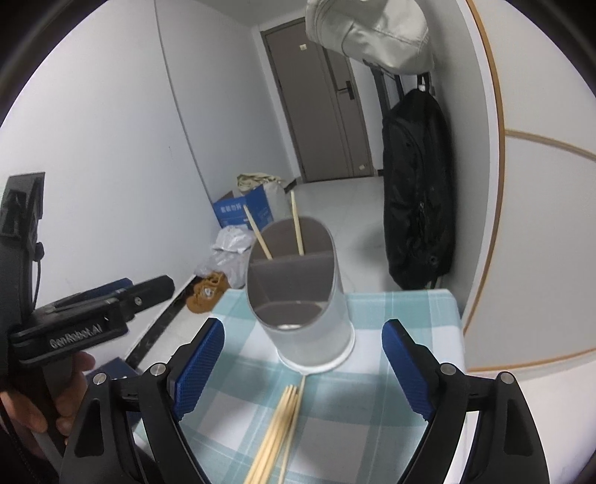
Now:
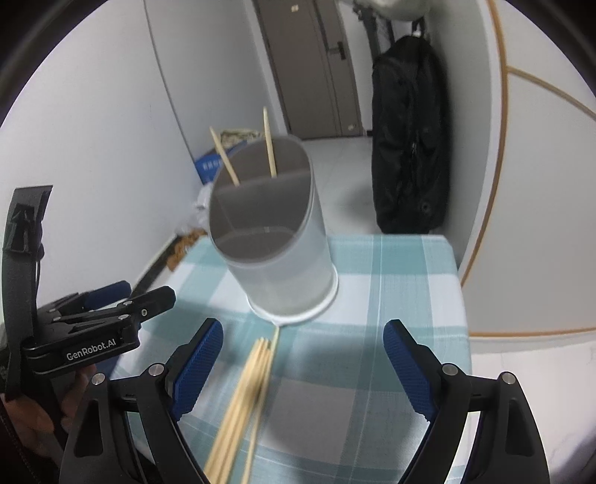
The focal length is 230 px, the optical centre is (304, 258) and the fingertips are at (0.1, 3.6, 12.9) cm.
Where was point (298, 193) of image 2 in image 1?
[323, 270]
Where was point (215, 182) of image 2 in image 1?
[250, 253]
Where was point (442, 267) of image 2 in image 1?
[445, 319]
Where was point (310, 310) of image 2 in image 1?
[332, 361]
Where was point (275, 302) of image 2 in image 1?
[303, 357]
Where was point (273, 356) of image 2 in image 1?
[301, 399]
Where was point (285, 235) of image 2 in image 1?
[314, 307]
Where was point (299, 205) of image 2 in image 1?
[325, 282]
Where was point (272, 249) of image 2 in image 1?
[302, 318]
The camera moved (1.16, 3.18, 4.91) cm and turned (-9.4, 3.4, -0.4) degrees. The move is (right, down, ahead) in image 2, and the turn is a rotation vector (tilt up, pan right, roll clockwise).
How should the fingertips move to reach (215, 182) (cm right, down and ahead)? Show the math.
Same point in image 1: (250, 253)
Lens distortion: too large to triangulate
Estimated depth ≈ 22.3 cm
Right of the camera ≈ -9.5 cm
Down from the camera ≈ -8.1 cm
Offset = (right, down, depth) - fingertips = (-9.5, -8.1, 22.3) - (0.1, 3.6, 12.9) = (-9.6, -11.7, 9.4) cm
Would closing now pinch that exact spot? no
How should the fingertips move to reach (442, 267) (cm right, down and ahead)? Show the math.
Same point in image 1: (445, 319)
Lens distortion: too large to triangulate
Estimated depth ≈ 26.2 cm
Right of the camera ≈ 18.0 cm
Down from the camera ≈ 1.2 cm
Offset = (right, down, depth) - fingertips = (18.0, 1.2, 26.2) - (0.1, 3.6, 12.9) = (17.9, -2.4, 13.3) cm
Would closing now pinch that exact spot? no
